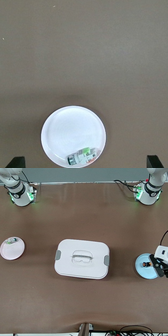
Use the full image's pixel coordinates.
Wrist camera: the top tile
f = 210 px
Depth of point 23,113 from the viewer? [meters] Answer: Somewhere near 0.608 m.
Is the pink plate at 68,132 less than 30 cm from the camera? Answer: Nope.
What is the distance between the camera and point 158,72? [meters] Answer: The depth is 0.585 m.
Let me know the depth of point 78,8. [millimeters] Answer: 577 mm.
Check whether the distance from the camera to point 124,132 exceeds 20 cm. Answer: Yep.
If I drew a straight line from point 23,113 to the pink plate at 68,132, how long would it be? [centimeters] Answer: Looks like 14.1 cm.
